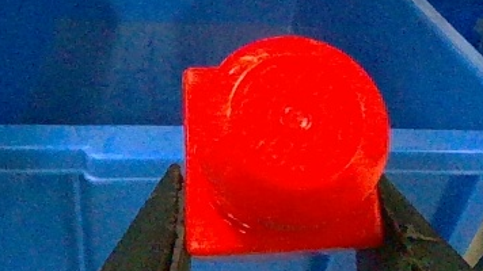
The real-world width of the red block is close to 3 centimeters.
